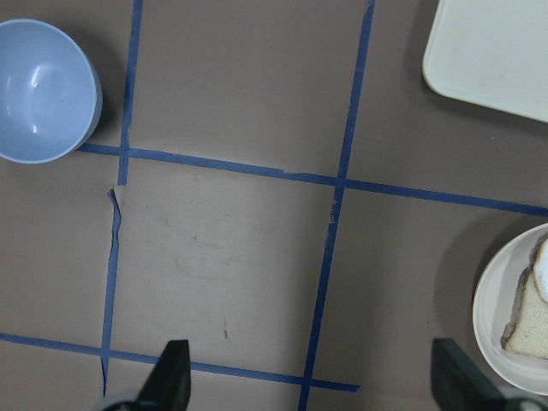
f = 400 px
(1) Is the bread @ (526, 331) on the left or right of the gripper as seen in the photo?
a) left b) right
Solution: b
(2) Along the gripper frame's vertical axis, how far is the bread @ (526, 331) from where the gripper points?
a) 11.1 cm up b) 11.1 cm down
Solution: b
